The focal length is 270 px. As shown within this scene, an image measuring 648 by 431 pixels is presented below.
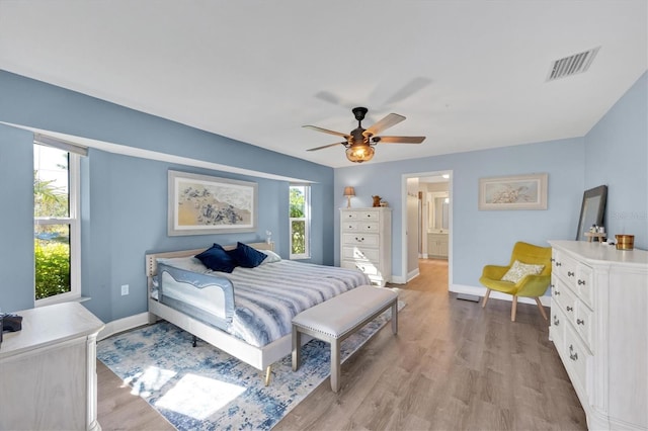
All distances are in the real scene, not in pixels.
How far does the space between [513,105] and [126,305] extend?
4762 mm

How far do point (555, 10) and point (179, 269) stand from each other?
350cm

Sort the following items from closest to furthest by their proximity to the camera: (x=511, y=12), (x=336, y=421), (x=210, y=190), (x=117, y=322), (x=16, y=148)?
1. (x=511, y=12)
2. (x=336, y=421)
3. (x=16, y=148)
4. (x=117, y=322)
5. (x=210, y=190)

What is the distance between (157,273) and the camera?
334cm

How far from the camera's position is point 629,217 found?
2.35 m

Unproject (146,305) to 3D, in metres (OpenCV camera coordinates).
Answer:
(-2.20, 1.11, 3.39)

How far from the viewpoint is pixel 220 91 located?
2.46m

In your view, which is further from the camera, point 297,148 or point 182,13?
point 297,148

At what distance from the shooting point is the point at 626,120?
7.91 feet

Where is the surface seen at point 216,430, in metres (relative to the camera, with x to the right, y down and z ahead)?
(-0.68, 1.36, 1.73)

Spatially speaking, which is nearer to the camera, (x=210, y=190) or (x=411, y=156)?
(x=210, y=190)

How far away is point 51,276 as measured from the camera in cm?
276

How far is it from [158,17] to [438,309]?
14.1 feet

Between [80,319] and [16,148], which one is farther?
[16,148]

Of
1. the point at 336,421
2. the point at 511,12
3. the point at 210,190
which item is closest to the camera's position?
the point at 511,12

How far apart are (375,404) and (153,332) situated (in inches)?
102

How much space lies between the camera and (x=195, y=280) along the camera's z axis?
2.63 metres

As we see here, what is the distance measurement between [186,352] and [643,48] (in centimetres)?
431

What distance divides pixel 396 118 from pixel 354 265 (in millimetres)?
3648

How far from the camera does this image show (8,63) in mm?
1995

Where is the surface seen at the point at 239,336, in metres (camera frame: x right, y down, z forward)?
(-0.70, 1.00, 2.26)

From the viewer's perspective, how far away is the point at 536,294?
3.47 meters

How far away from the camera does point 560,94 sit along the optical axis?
2.50m
